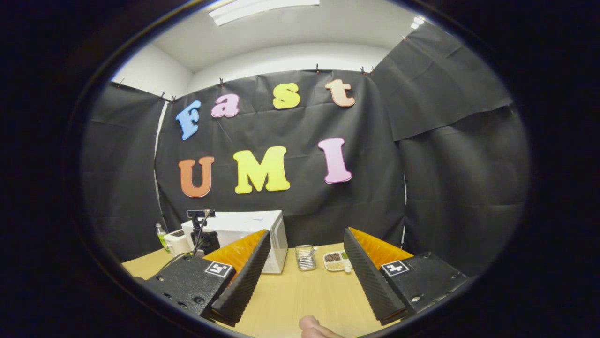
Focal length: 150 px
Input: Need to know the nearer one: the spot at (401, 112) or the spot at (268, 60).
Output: spot at (401, 112)
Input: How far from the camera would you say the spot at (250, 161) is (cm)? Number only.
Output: 88.0
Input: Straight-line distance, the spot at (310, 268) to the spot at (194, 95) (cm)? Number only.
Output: 148.5
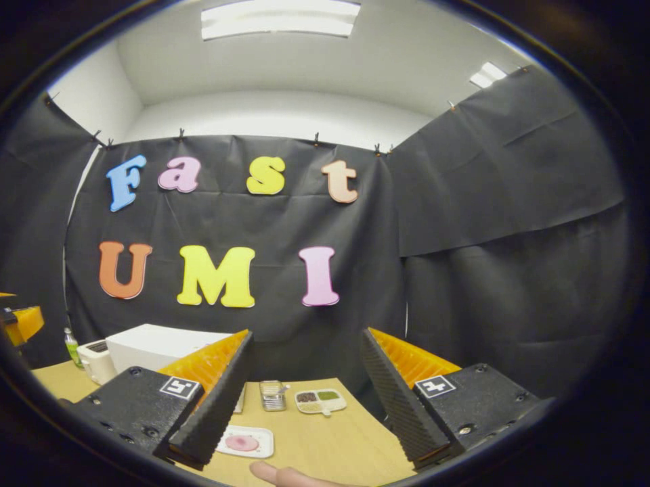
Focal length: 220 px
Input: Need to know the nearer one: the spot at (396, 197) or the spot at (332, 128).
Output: spot at (396, 197)
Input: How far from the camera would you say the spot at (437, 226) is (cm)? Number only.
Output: 83.4
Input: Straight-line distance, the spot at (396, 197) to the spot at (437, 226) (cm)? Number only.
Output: 32.3
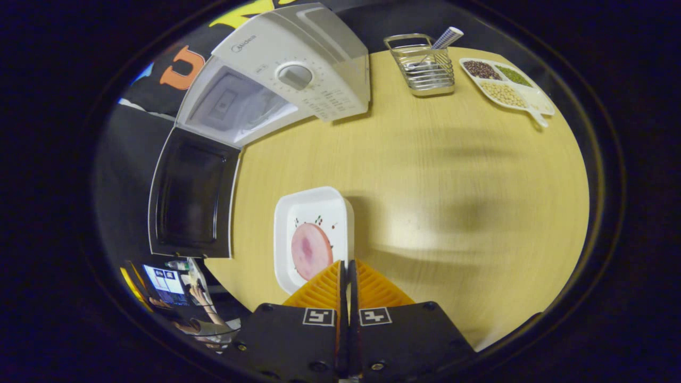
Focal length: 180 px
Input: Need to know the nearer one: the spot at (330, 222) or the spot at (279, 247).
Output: spot at (330, 222)
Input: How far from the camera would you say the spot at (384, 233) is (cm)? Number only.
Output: 19.4
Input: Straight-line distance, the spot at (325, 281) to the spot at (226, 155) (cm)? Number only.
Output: 48.4
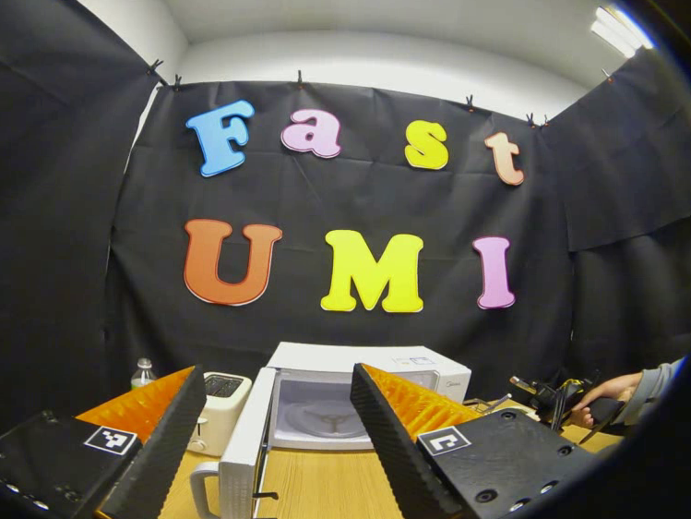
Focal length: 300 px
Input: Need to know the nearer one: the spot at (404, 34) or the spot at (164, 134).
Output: spot at (164, 134)
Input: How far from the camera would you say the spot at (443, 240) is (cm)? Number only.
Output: 95.9
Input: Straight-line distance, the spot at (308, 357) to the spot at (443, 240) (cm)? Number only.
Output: 63.0
